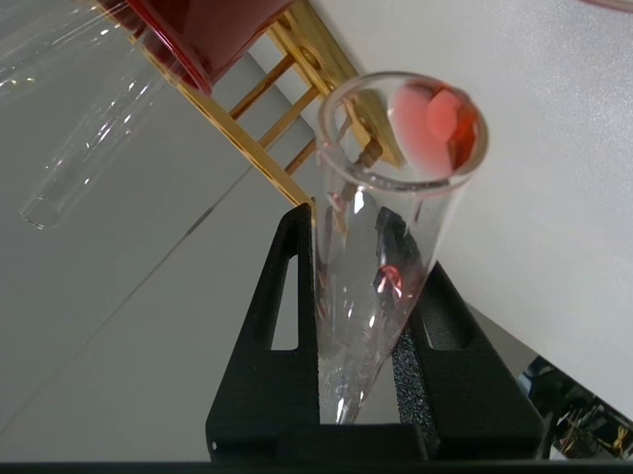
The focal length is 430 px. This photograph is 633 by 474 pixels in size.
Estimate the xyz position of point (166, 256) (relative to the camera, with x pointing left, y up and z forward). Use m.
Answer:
(0.181, -0.023, 0.510)

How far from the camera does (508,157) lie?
21.7 cm

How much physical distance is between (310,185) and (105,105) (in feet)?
0.832

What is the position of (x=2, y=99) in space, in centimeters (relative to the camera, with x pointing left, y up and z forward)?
(28.8, 12.6, 38.2)

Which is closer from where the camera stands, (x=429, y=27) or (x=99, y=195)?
(x=429, y=27)

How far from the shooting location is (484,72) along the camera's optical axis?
17.5 centimetres

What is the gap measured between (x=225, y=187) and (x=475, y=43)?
1.263 ft

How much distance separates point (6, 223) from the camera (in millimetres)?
423

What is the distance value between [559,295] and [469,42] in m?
0.234

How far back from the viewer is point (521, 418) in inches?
2.66

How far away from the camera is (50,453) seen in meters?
0.537

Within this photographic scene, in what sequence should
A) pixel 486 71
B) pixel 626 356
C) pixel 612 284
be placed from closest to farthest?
1. pixel 486 71
2. pixel 612 284
3. pixel 626 356

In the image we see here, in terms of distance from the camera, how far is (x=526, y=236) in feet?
0.921

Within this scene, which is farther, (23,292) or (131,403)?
(131,403)

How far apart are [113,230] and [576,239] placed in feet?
1.446

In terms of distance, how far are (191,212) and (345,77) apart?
29.5 centimetres

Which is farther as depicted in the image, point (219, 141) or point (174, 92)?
point (219, 141)

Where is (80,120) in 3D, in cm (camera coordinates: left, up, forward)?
(23.4, 11.6, 41.5)

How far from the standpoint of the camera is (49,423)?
52.3cm

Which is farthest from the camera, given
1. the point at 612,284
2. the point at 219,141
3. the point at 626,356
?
the point at 219,141

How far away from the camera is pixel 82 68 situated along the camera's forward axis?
1.304ft

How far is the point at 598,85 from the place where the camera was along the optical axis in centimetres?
13.6

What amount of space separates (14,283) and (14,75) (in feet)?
0.704
